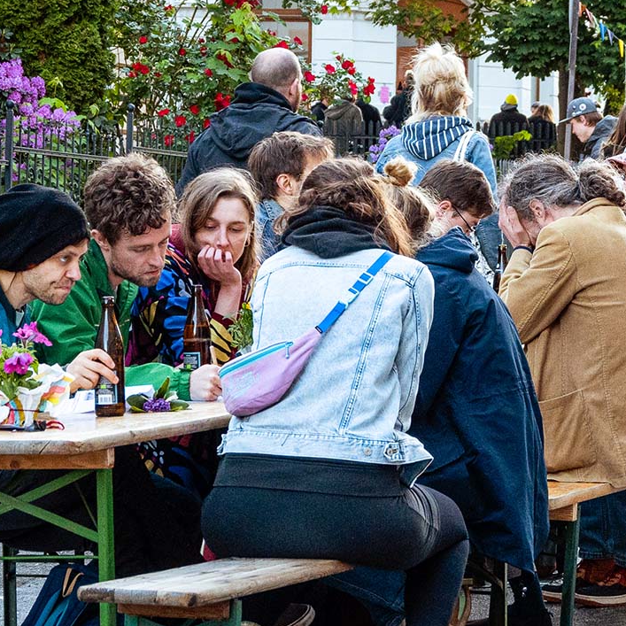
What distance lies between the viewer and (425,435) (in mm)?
9163

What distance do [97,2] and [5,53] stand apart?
58.5 inches

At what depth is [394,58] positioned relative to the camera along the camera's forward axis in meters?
62.7

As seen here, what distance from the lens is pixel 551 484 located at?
421 inches

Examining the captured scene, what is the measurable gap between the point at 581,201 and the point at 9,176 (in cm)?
1056

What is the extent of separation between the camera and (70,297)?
31.3 ft

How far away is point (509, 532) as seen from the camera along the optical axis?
29.8ft

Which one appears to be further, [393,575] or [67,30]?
[67,30]

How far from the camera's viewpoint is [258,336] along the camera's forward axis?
26.5 feet

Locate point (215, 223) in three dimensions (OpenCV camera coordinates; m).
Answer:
(-0.37, -0.34, 11.04)

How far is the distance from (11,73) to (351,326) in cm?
2090

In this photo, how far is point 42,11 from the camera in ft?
100

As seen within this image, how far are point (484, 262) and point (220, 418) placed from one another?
7.22 metres

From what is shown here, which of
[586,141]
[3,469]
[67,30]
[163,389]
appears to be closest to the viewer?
[3,469]

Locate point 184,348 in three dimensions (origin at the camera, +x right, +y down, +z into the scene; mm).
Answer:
(-467, 129, 10651)

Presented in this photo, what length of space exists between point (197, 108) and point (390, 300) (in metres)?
16.7

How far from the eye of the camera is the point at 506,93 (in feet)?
215

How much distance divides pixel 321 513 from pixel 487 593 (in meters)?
3.78

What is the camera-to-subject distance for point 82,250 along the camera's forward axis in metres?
9.02

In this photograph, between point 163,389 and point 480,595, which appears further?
point 480,595

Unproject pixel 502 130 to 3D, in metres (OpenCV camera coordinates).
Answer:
(2.25, -2.17, 34.84)

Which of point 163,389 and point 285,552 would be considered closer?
point 285,552

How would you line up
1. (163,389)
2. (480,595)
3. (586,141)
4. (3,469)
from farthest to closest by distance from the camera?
1. (586,141)
2. (480,595)
3. (163,389)
4. (3,469)
